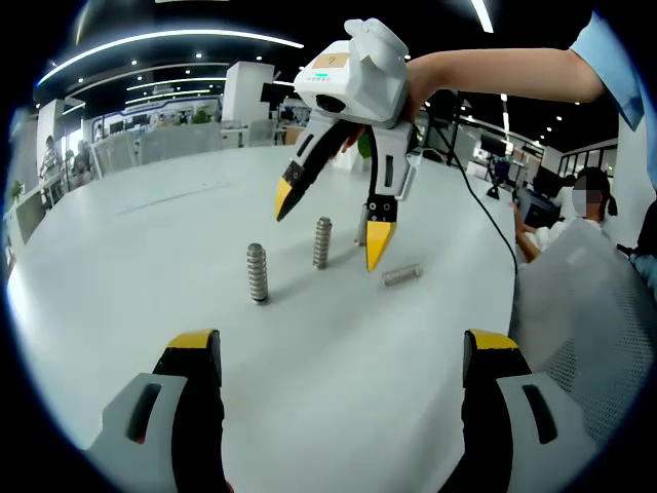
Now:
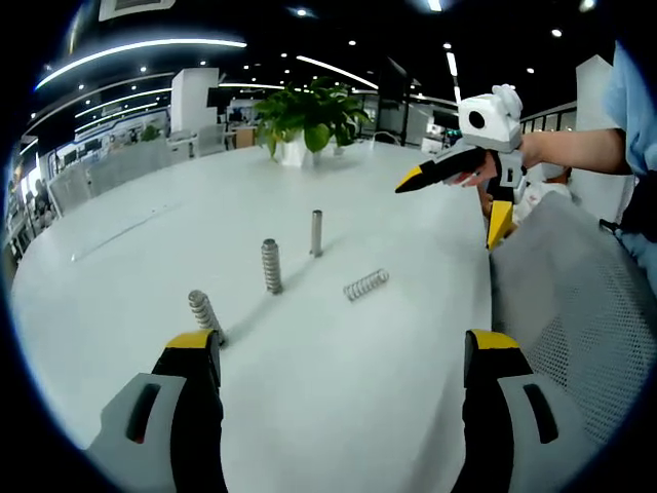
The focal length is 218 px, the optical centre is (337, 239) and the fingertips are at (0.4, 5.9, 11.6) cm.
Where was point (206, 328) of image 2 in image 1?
[254, 281]
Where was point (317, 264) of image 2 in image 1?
[360, 251]
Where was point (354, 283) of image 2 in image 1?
[392, 271]
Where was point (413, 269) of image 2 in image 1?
[445, 271]
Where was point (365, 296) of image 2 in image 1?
[400, 284]
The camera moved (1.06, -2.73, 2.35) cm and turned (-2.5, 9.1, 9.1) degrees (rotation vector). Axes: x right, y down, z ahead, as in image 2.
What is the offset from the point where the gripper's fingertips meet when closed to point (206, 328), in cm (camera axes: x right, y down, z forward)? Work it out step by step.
In image 1: (254, 281)
Lens distortion: too large to triangulate
Estimated depth ≈ 13.1 cm
Right of the camera ≈ -9.7 cm
Down from the camera ≈ 6.6 cm
Offset = (right, down, depth) - fingertips = (-9.7, 6.6, 13.1) - (0.4, 5.9, 11.6) = (-10.1, 0.7, 1.5) cm
If I closed now, would that point be between the fingertips? no
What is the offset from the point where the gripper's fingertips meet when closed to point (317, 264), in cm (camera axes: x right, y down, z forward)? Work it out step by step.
In image 1: (360, 251)
Lens distortion: small
Without the rotation = (360, 251) rotated by (2.5, -9.1, -9.1) degrees = (326, 240)
Disparity in y = 240 - 264 = -24 px
Pixels from centre = 240 - 239 = 1 px
Depth = (focal length * move down - pixels from centre * move ahead) / disparity = (218 * (-2.73) - 1 * 2.35) / (-24) = (-595.14 - 2.35) / (-24) = -597.49 / (-24) = 24.9 cm
Right of the camera = (x - centre x) * depth / focal length = (317 - 337) * 24.9 / 218 = -2.3 cm
Down from the camera = (y - centre y) * depth / focal length = (264 - 239) * 24.9 / 218 = 2.9 cm
Offset = (right, down, depth) - fingertips = (-2.3, 2.9, 24.9) - (0.4, 5.9, 11.6) = (-2.7, -3.0, 13.3) cm
If I closed now, would that point be between the fingertips? no
